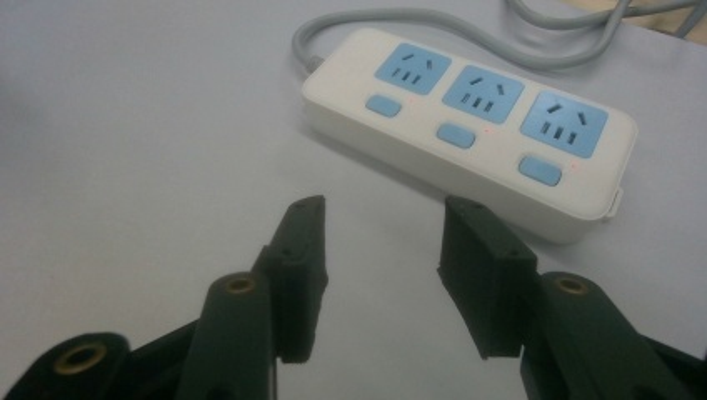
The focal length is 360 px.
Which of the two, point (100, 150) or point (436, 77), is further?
point (100, 150)

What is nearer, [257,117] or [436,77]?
[436,77]

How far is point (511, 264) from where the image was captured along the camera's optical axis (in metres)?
0.071

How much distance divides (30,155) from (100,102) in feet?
0.181

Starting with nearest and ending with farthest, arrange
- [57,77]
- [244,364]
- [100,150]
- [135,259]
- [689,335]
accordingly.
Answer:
[244,364]
[689,335]
[135,259]
[100,150]
[57,77]

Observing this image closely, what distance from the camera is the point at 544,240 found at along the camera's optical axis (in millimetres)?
180

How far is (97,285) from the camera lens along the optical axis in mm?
187

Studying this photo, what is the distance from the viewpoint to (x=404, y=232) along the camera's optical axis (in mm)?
189

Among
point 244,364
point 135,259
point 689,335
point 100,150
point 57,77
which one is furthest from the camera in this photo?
point 57,77

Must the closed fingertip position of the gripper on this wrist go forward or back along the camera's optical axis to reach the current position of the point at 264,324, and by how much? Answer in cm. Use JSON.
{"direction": "back", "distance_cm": 5.4}

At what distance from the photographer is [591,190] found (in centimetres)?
16.0

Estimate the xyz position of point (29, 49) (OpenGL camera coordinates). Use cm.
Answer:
(-26.3, 12.2, -29.3)

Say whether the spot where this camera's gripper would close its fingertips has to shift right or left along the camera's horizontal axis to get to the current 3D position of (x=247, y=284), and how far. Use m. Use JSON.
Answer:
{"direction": "left", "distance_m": 0.029}

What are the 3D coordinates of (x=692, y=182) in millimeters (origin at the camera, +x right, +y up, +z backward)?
(180, 9, -190)

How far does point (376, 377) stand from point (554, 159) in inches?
5.05

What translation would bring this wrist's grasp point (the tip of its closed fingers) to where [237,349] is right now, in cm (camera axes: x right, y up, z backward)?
(-2.6, -1.6, 5.9)

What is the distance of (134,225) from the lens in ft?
0.668

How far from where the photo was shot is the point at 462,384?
0.498ft

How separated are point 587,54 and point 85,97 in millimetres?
341

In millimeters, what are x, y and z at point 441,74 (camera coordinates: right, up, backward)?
(49, 70, -202)

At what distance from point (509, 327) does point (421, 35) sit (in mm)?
242

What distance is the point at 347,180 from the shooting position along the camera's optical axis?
0.207 m

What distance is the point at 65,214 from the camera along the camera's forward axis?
0.211 metres

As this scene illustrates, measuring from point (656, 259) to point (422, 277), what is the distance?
0.366 feet

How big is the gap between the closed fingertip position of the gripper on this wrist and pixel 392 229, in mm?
79

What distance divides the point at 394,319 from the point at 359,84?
12.7 cm

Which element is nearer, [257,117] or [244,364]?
[244,364]
